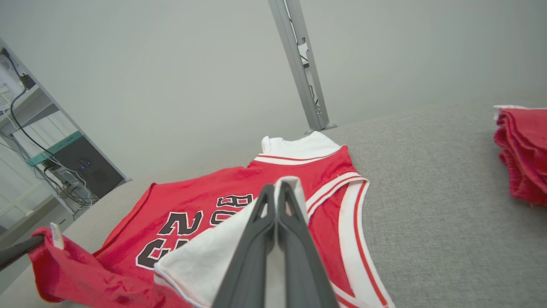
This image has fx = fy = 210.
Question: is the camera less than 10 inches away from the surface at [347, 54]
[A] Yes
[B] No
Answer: B

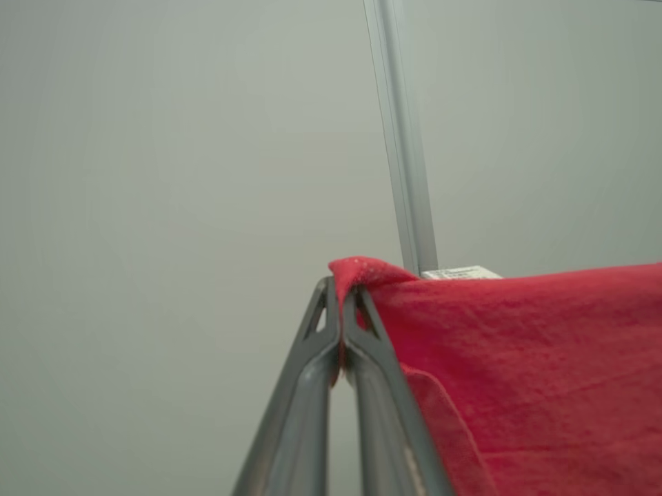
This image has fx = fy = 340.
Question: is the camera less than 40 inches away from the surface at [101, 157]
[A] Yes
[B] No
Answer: A

